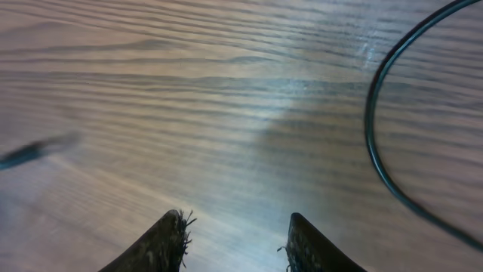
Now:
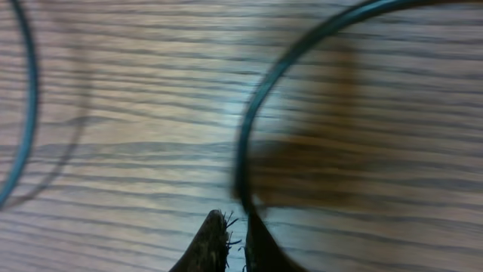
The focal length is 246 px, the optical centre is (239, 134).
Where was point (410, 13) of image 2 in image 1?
out of view
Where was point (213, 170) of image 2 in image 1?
[346, 104]
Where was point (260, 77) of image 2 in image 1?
[402, 36]
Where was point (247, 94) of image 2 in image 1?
[388, 48]
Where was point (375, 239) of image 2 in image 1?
[468, 165]
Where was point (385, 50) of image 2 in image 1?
out of view
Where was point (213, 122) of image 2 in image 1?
[355, 67]
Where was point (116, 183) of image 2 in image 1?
[259, 111]
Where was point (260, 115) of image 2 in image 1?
[395, 64]
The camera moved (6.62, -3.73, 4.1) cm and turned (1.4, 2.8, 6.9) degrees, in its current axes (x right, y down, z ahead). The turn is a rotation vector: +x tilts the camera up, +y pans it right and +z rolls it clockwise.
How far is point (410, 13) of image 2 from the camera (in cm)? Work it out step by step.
In image 1: out of view, so can't triangulate
Estimated depth: about 7.8 cm
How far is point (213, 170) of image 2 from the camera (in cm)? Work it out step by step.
In image 1: (346, 104)
Lens distortion: small
Corrected for the turn = (346, 104) rotated by (-1.4, -2.8, -6.9) degrees = (328, 99)
Disparity in x = 328 - 213 = 115 px
Pixels from centre = 328 - 239 = 89 px
Depth = (focal length * move right - pixels from centre * move ahead) / disparity = (246 * 6.62 - 89 * 4.1) / 115 = (1628.52 - 364.9) / 115 = 1263.62 / 115 = 11.0 cm
